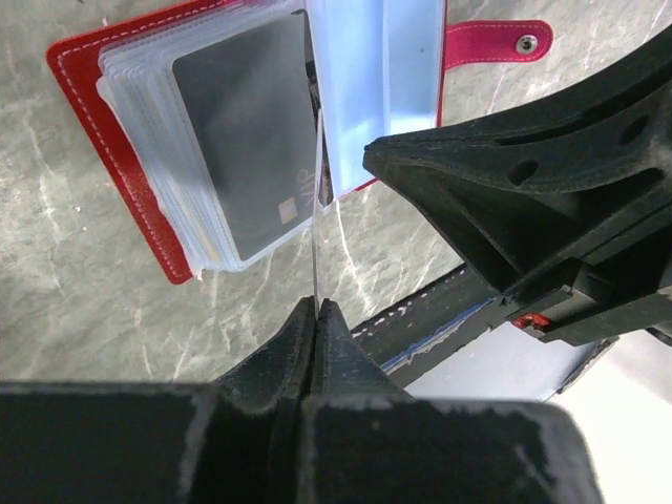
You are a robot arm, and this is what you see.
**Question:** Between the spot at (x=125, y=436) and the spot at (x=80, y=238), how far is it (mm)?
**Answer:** Looks like 165 mm.

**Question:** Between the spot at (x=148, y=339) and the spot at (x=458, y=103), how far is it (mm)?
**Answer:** Looks like 205 mm.

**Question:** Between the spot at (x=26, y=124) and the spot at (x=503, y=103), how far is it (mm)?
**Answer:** Looks like 245 mm.

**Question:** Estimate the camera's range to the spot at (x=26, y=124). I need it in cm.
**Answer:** It's roughly 14.3 cm from the lens.

